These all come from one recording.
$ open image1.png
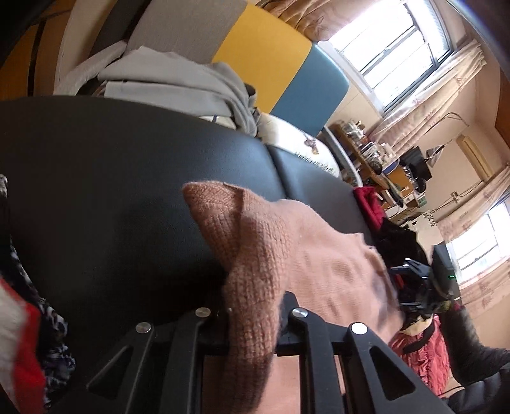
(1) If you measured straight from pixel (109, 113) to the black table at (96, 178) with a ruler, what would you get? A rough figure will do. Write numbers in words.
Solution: Fifteen centimetres.
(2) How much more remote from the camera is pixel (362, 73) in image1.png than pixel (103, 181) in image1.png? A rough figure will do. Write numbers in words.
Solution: Eighty-two centimetres.
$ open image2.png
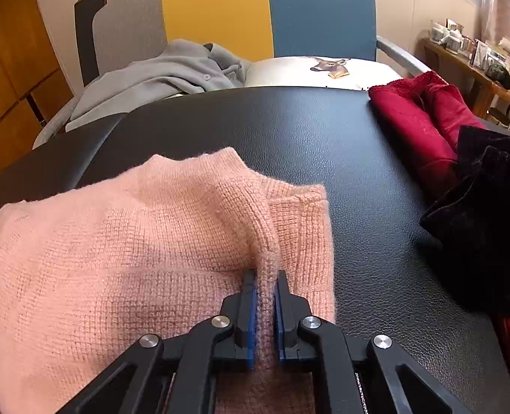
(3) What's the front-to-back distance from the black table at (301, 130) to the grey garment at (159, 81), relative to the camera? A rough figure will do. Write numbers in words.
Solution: Thirty-one centimetres.
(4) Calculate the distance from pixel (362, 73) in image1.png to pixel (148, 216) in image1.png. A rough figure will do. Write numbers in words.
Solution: One hundred sixty-nine centimetres.
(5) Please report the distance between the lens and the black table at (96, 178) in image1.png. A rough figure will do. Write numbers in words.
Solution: Eighteen centimetres.
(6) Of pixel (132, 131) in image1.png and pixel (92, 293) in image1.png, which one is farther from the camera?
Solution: Pixel (132, 131) in image1.png.
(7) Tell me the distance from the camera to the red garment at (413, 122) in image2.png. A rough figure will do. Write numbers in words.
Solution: Nineteen centimetres.
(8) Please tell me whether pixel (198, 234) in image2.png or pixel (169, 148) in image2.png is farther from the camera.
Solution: Pixel (169, 148) in image2.png.
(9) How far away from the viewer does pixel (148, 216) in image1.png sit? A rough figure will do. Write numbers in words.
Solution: Twenty centimetres.
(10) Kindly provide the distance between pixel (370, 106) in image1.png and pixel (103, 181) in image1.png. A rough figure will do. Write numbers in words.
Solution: One hundred eighty-four centimetres.
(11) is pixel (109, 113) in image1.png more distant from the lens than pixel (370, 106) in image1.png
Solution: No.
